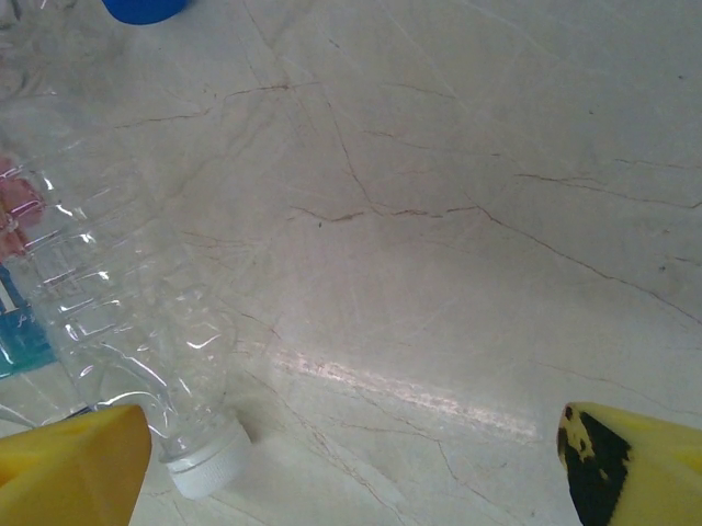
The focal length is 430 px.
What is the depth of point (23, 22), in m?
0.145
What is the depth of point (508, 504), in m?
0.153
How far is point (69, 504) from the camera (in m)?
0.069
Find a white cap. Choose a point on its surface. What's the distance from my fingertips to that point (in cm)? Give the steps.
Where the fingertips would meet: pixel (352, 426), depth ≈ 9.3 cm
White cap: pixel (203, 471), depth ≈ 16.1 cm
Forward = object depth - fingertip depth = 16.1 - 9.3 = 6.8 cm
Right of the fingertips ≈ -5.5 cm
Down from the fingertips ≈ 4.3 cm
Distance = √(forward² + right² + down²) = √(6.8² + (-5.5)² + 4.3²) = 9.7 cm
